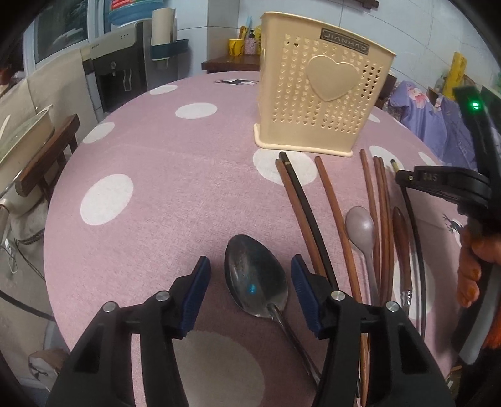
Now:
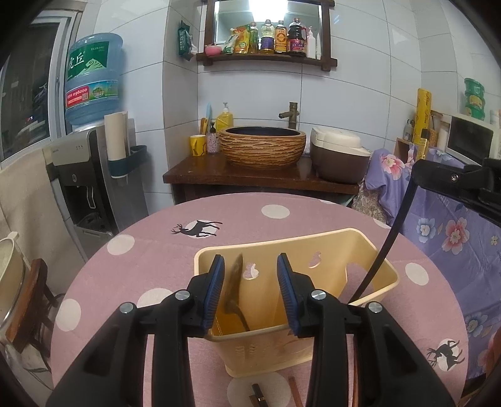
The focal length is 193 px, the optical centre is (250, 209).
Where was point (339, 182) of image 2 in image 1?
hidden
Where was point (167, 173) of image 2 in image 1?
[206, 61]
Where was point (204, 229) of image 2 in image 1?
[243, 82]
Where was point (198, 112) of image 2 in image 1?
[239, 22]
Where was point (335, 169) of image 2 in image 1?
hidden
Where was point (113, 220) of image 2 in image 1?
hidden
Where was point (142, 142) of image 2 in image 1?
[183, 37]
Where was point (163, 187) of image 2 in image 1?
[200, 73]
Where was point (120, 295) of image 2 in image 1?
[160, 109]
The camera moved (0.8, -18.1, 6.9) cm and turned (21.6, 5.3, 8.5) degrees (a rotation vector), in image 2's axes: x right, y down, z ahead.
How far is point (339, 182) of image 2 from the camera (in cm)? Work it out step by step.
Match in image 1: hidden, so can't triangulate
Depth by eye ≈ 67.1 cm
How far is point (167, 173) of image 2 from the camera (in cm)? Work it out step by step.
Match in image 1: (206, 61)
Lens distortion: too large to triangulate
Depth by eye ≈ 73.0 cm
